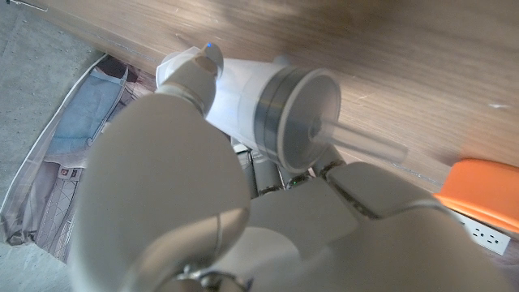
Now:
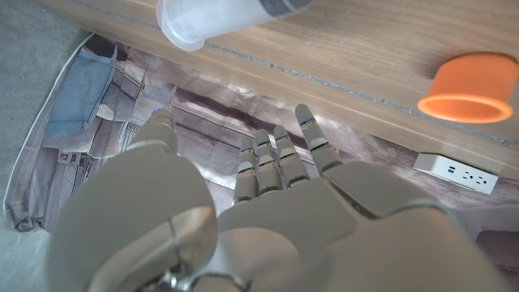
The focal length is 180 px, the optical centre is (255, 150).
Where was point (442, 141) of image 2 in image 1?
hidden
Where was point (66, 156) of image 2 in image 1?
[66, 171]
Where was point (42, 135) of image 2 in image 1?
[46, 150]
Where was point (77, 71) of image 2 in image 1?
[87, 90]
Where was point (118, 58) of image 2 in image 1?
[128, 79]
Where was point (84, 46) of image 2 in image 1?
[97, 66]
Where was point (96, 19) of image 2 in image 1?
[109, 47]
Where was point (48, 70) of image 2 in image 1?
[59, 87]
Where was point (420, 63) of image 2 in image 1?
[434, 152]
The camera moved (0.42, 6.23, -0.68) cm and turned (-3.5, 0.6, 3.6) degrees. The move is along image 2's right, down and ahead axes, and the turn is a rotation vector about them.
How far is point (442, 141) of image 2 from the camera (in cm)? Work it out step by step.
Match in image 1: hidden, so can't triangulate
Depth ~ 37.2 cm
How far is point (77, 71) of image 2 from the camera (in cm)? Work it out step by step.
Match in image 1: (87, 90)
Lens distortion: small, but non-square pixels can throw off triangulation
Depth ~ 72.5 cm
